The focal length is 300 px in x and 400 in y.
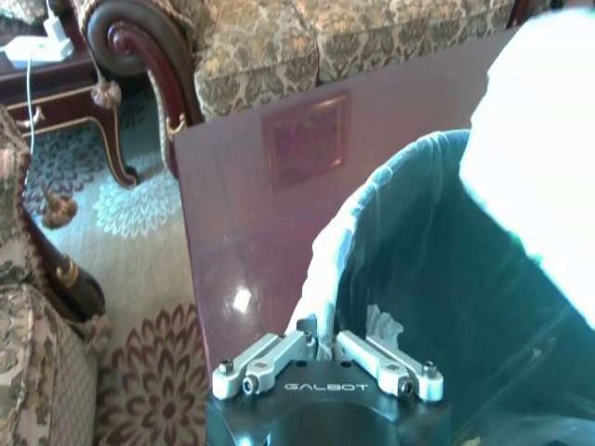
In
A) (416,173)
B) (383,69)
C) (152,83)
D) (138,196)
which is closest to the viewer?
(416,173)

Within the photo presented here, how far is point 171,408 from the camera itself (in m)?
0.963

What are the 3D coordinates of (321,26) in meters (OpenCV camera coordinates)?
(0.086, -0.645, 1.300)

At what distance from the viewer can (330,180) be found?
0.738m

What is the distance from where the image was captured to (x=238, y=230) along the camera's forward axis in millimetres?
665

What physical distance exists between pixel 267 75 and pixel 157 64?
41.6cm

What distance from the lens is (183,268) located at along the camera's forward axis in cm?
122.6

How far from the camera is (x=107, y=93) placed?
113.5 cm

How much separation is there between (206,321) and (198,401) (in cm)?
53.4

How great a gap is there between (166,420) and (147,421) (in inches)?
2.43

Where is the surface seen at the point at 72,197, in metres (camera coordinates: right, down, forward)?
(-1.102, -0.100, 1.441)

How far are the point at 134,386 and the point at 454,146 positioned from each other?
112.3cm

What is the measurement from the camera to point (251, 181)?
74.5cm

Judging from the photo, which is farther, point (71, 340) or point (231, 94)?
point (231, 94)

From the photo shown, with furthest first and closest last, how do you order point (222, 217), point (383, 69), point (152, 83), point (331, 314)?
point (152, 83) > point (383, 69) > point (222, 217) > point (331, 314)

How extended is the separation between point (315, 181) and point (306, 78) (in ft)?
2.303

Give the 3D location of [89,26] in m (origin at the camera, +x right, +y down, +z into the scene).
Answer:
(-0.709, -0.499, 1.002)

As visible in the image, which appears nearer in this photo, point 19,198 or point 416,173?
point 416,173

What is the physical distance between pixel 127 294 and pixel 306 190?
86.8cm

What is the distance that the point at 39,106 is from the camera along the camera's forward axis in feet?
3.736

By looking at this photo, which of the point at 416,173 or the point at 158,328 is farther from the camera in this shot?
the point at 158,328

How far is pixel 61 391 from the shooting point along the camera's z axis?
740mm

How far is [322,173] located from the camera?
2.468 feet
